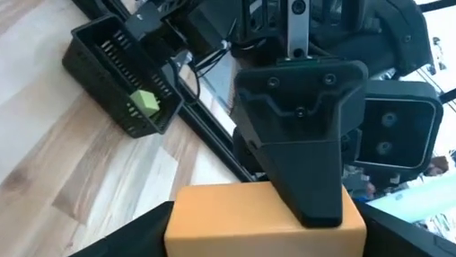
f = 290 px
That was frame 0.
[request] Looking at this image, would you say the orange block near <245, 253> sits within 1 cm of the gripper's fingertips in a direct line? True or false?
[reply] false
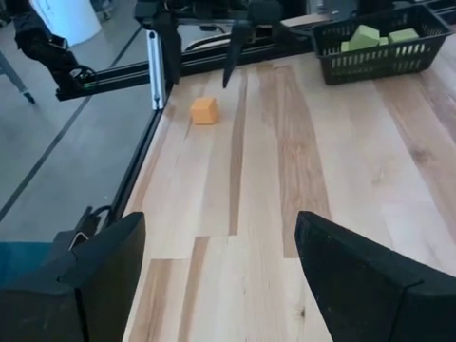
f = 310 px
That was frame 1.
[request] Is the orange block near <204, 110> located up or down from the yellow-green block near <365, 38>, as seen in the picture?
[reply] down
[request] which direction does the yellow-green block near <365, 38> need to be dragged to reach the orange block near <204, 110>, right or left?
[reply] left
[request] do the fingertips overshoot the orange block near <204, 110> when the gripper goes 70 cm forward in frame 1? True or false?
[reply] true
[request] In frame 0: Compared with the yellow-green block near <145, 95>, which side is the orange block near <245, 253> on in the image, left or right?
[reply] right
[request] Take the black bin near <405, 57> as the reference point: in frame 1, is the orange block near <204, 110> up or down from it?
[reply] down
